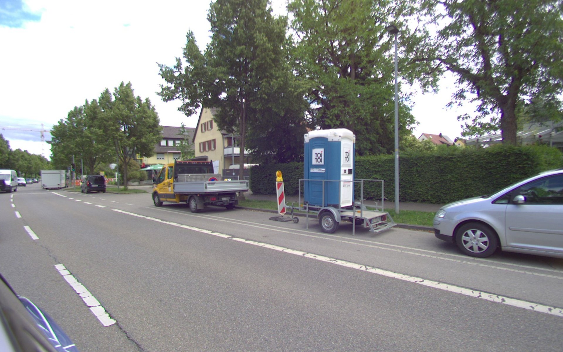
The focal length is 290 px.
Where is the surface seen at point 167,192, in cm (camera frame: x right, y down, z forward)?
(-522, 82, 1399)

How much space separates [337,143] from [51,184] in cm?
4674

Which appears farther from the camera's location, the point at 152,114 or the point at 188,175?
the point at 152,114

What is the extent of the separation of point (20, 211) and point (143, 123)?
1521 cm

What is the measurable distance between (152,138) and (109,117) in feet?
13.1

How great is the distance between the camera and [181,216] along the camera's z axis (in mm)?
11871

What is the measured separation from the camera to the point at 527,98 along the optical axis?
1453cm

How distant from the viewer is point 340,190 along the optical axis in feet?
25.8

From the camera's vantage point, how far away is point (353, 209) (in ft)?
27.6

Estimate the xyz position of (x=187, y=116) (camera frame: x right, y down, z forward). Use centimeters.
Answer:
(-470, -299, 1540)

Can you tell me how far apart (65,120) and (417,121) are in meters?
43.2

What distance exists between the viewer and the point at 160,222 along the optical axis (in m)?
10.0

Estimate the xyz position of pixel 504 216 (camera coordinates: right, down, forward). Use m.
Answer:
(3.84, 0.69, 4.95)

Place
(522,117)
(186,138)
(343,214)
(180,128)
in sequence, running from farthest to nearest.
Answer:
(186,138) → (180,128) → (522,117) → (343,214)

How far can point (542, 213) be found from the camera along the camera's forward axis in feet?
15.1

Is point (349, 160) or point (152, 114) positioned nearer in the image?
point (349, 160)

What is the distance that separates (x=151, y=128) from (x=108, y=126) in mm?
4649

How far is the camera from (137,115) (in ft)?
96.5

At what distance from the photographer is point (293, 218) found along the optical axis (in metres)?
10.1

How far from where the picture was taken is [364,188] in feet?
23.2

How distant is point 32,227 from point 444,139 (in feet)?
280

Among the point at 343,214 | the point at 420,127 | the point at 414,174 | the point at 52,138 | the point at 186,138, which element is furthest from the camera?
the point at 186,138

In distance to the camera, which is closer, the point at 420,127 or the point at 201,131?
the point at 420,127
